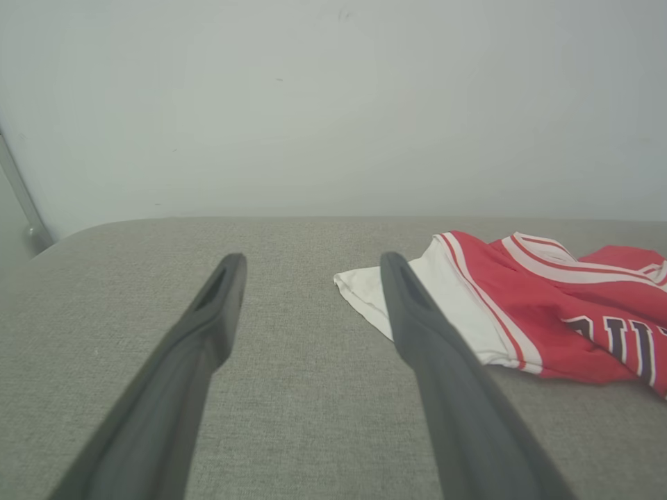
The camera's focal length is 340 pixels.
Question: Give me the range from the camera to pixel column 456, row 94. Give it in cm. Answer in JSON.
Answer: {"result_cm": 56.6}

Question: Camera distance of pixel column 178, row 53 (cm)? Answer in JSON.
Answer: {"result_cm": 54.0}

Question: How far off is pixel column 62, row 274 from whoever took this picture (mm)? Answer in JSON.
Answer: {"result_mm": 356}

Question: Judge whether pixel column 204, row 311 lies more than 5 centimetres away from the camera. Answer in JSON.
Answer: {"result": true}

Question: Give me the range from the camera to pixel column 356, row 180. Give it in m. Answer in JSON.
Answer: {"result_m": 0.649}

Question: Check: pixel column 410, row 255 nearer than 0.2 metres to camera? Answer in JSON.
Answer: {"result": false}

